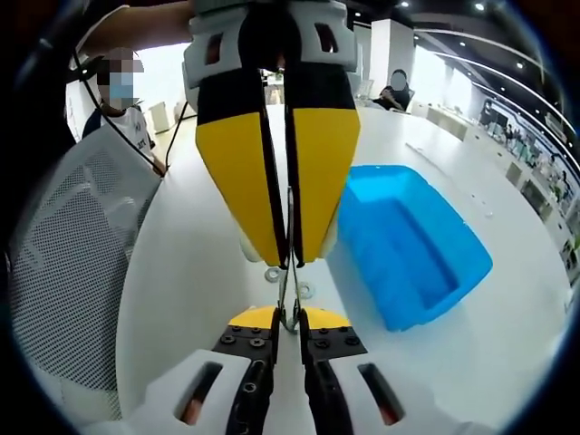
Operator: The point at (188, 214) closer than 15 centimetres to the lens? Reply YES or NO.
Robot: NO.
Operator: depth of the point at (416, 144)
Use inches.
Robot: 16.9 inches.
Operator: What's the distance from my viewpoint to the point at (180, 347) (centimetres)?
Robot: 11.1 centimetres.
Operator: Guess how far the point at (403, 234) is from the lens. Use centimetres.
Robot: 19.6 centimetres.
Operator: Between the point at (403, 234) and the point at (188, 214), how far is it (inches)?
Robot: 10.5 inches.
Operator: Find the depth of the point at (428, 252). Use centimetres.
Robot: 17.6 centimetres.
